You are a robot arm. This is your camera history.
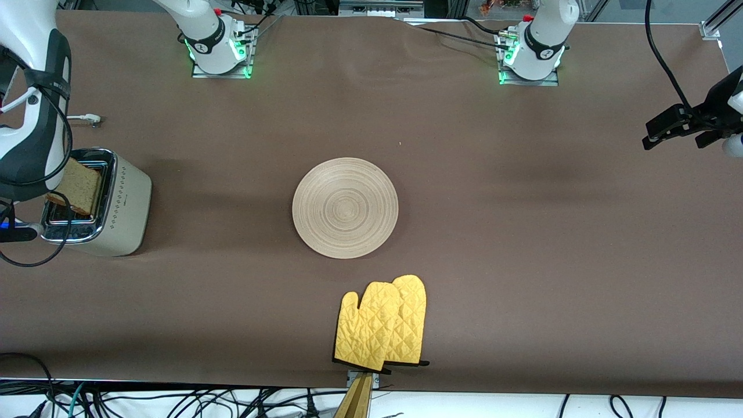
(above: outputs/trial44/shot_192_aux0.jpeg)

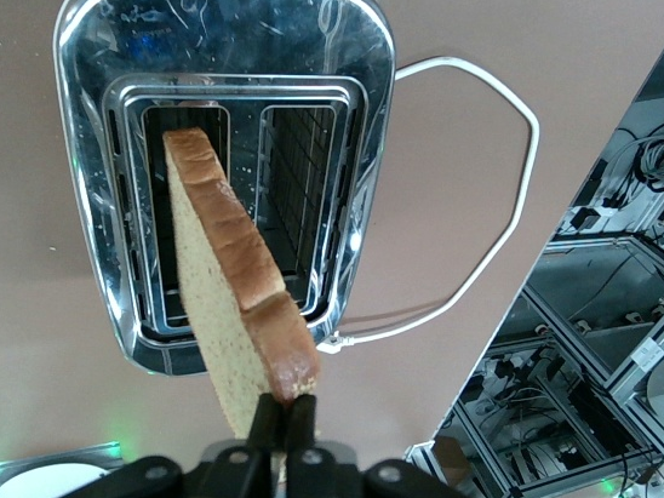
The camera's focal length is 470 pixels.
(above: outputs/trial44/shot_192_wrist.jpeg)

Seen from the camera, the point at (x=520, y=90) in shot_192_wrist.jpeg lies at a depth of 482 millimeters.
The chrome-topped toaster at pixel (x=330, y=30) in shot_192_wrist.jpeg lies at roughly 201 millimeters from the camera.
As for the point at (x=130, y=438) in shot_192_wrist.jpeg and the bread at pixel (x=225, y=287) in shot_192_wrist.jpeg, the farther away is the point at (x=130, y=438) in shot_192_wrist.jpeg.
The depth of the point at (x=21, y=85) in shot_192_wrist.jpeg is 331 millimeters.
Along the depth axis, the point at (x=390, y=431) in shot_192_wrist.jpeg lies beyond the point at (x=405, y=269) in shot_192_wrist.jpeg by 270 millimeters.
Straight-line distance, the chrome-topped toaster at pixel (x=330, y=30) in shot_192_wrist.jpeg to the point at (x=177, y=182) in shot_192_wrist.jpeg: 93 millimeters.
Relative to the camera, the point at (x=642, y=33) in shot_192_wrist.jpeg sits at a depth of 489 millimeters.
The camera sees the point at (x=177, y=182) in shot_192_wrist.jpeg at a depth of 202 millimeters.
